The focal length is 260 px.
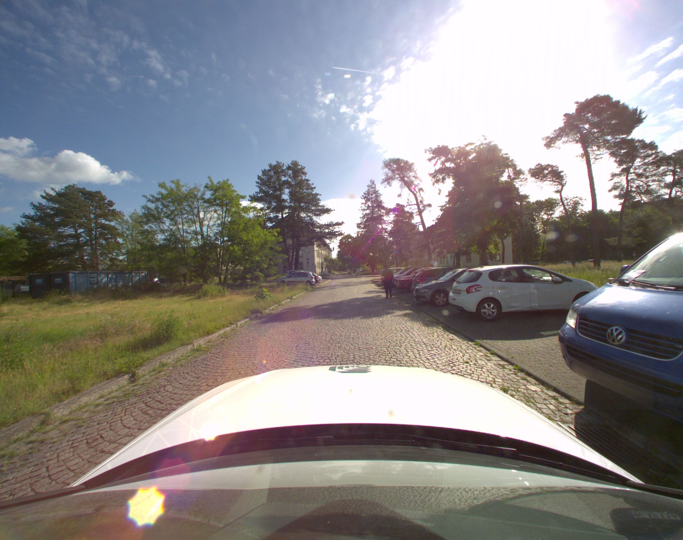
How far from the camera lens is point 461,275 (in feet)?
26.7

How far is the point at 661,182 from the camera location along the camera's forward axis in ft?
134

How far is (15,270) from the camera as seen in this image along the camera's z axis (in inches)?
1573

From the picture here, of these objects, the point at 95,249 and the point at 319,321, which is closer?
the point at 319,321

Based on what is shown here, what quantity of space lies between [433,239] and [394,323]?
67.8ft

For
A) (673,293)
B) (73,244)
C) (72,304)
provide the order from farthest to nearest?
(73,244)
(72,304)
(673,293)

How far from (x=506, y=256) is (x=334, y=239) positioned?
55.8 meters

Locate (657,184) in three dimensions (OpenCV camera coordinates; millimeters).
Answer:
(49859, -13286, 40964)

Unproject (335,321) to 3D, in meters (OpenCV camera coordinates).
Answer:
(-0.33, 1.53, 7.48)

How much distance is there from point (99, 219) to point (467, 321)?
73.9 m

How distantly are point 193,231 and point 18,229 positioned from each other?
2216 inches

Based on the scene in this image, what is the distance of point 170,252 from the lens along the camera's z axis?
23.2 m

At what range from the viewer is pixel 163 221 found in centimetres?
2351

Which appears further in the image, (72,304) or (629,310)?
(72,304)

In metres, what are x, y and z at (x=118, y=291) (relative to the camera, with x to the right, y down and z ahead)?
(-16.41, 1.66, 18.44)

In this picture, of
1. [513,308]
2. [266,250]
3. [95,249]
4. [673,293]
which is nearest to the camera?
[673,293]

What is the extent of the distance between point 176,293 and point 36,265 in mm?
45207

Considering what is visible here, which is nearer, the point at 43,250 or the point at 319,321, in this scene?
the point at 319,321

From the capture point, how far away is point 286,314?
9179 mm

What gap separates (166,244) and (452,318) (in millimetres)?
22085

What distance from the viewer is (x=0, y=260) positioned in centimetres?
4791

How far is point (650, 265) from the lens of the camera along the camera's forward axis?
117 inches

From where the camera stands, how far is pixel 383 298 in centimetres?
1302
